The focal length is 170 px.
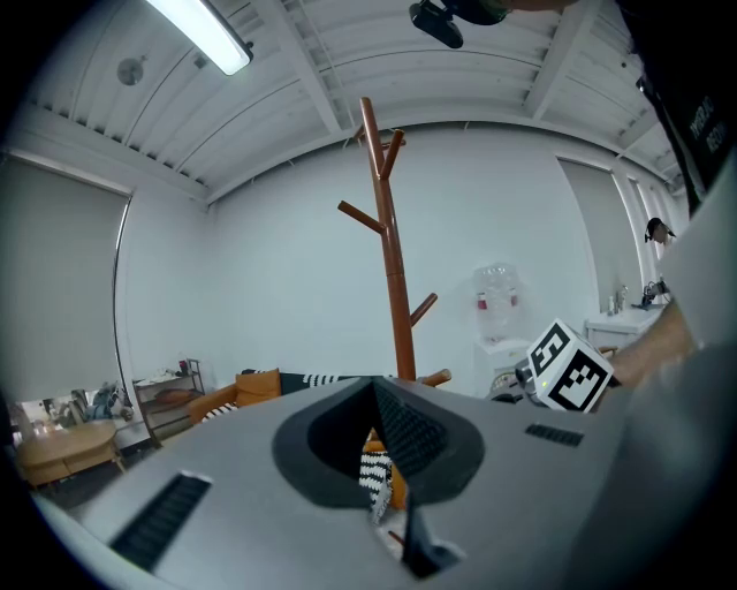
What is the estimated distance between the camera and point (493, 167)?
3.557 ft

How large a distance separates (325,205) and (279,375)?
1.499m

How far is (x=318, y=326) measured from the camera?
1321 millimetres

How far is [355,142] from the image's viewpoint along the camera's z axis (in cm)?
134.6

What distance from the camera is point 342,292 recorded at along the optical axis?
1.295 m

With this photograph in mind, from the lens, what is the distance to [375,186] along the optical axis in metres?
0.312

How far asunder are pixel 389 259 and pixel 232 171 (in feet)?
7.846

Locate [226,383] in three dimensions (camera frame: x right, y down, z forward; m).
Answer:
(-1.649, 1.012, 1.521)

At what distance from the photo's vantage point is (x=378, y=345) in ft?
3.997

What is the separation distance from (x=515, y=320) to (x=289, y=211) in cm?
195.5

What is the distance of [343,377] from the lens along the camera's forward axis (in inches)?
49.02

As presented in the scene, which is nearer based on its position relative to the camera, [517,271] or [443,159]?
[517,271]

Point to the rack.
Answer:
(390, 266)

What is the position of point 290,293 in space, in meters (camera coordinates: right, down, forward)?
(-0.673, -0.012, 1.388)

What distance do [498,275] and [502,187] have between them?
2.768ft

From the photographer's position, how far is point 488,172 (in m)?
1.093

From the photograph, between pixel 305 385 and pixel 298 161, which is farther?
pixel 298 161

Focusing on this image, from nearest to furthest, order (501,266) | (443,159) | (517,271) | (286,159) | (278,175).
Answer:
(501,266) < (517,271) < (443,159) < (286,159) < (278,175)
